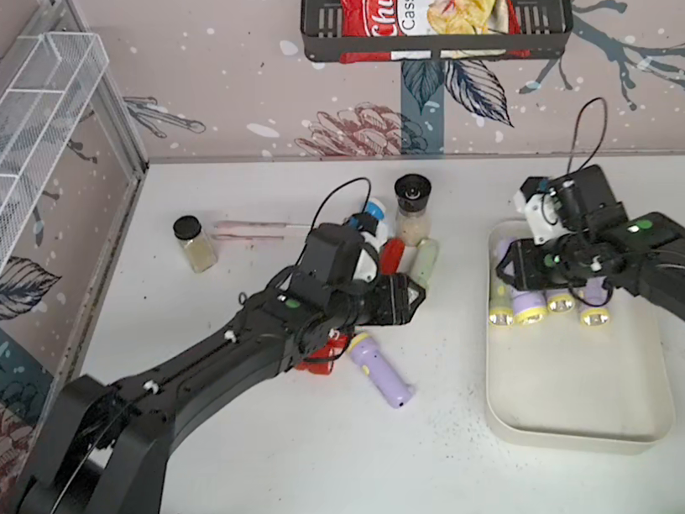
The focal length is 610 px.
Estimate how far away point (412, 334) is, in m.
0.979
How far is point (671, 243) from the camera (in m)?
0.601
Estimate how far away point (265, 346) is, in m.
0.582
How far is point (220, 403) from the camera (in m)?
0.538
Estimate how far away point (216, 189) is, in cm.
121.6
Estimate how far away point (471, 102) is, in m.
1.191
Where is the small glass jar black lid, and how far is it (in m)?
(201, 251), 1.025 m
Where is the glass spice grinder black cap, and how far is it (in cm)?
(413, 191), 102.4 cm
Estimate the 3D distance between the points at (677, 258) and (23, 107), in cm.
87.1
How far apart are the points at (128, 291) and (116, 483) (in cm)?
68.3
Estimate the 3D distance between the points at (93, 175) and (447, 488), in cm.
83.3
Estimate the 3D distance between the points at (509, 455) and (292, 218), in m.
0.559
